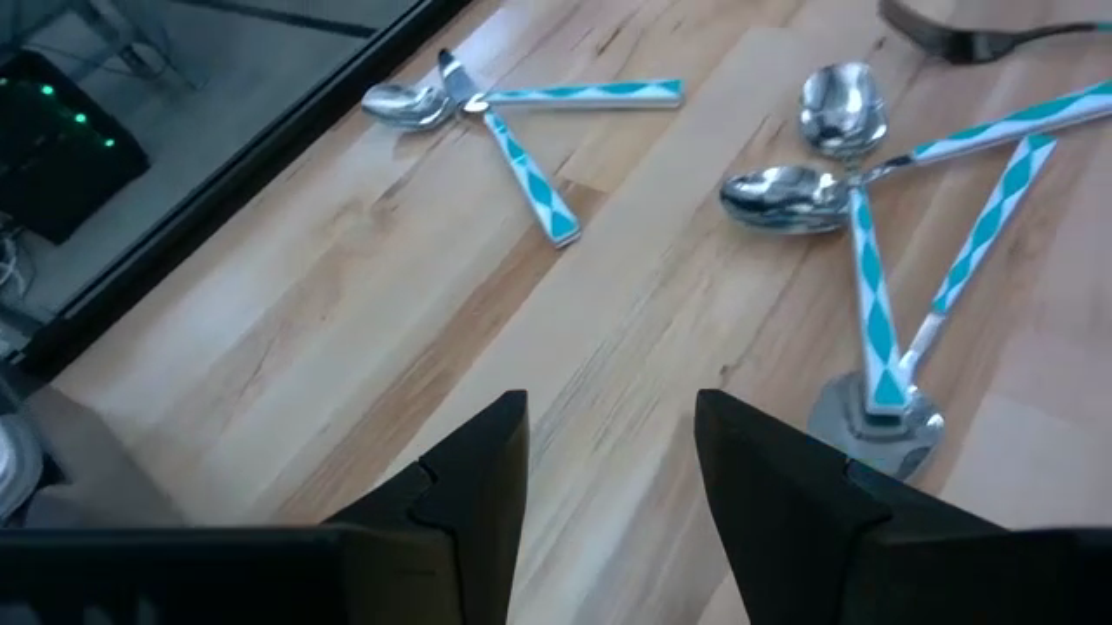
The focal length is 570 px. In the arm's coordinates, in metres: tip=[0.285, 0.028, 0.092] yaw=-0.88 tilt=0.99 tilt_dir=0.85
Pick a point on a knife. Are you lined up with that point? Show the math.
Knife: at (558, 219)
Spot straight below the gripper: (664, 543)
Error right in the picture ≈ -0.034 m
Error up in the picture ≈ 0.149 m
Picture right, in the arm's axes = (cos(yaw), sin(yaw)) = (cos(-0.88), sin(-0.88)) = (0.637, -0.771)
Picture up, in the arm's axes = (-sin(yaw), cos(yaw)) = (0.771, 0.637)
Move = error right × picture right + error up × picture up = -0.034 × (0.637, -0.771) + 0.149 × (0.771, 0.637) = (0.093, 0.121) m
Goal = tip + move = (0.285, 0.028) + (0.093, 0.121) = (0.378, 0.149) m
Distance to move = √(0.093² + 0.121²) = 0.153 m
Lined up (within 0.02 m)? 0.153 ≥ 0.02, so no
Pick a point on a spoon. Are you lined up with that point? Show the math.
Spoon: at (789, 200)
Spot straight below the gripper: (664, 543)
Error right in the picture ≈ 0.067 m
Error up in the picture ≈ 0.129 m
Picture right, in the arm's axes = (cos(yaw), sin(yaw)) = (cos(-0.88), sin(-0.88)) = (0.637, -0.771)
Picture up, in the arm's axes = (-sin(yaw), cos(yaw)) = (0.771, 0.637)
Move = error right × picture right + error up × picture up = 0.067 × (0.637, -0.771) + 0.129 × (0.771, 0.637) = (0.142, 0.031) m
Goal = tip + move = (0.285, 0.028) + (0.142, 0.031) = (0.427, 0.059) m
Distance to move = √(0.142² + 0.031²) = 0.145 m
Lined up (within 0.02 m)? 0.145 ≥ 0.02, so no
